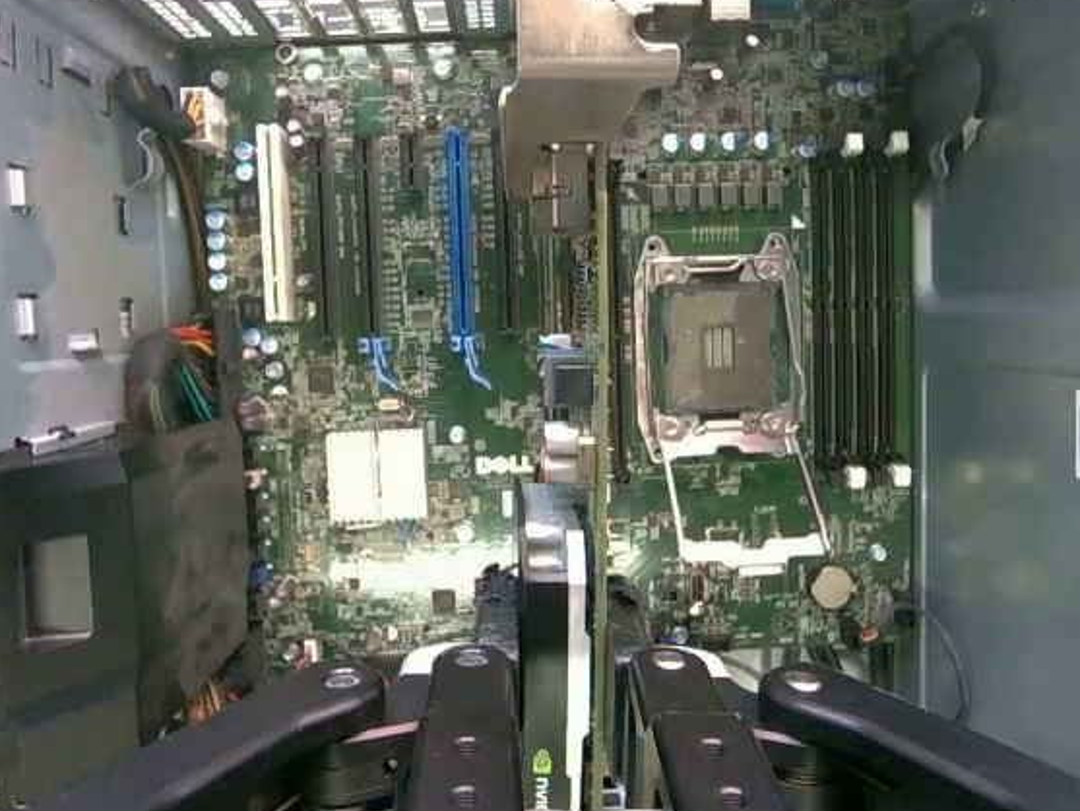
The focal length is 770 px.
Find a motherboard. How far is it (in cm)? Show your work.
Location: (419, 321)
Edge pixels: (244, 330), (908, 307)
Span in the image = sqrt((908 - 244)^2 + (330 - 307)^2) = 664 px
True span: about 30.3 cm
Distance = focal length * true span / span in the image = 770 * 30.3 / 664 = 35.1 cm
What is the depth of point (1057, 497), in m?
0.261
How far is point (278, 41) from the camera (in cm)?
33.8
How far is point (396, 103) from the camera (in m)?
0.343
